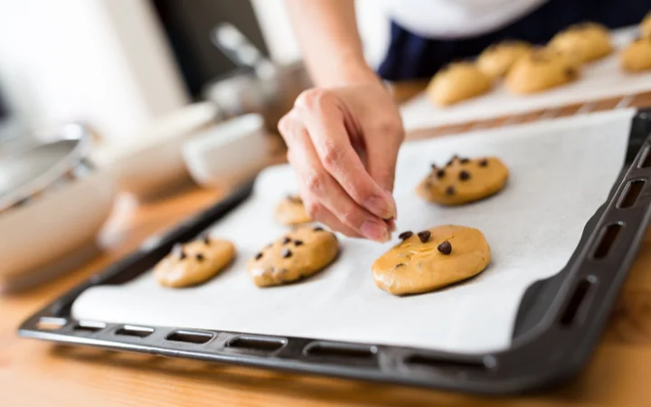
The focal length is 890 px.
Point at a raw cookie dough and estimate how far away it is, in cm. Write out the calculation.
Position in the image: (431, 260)
Edge pixels: (373, 277), (487, 243)
Span in the image = √((487 - 373)² + (277 - 243)²) = 119 px
Actual span ≈ 6.5 cm
Depth = focal length × actual span / span in the image = 890 × 6.5 / 119 = 48.6 cm
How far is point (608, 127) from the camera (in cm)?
56.9
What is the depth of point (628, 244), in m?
0.412
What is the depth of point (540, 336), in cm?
37.5
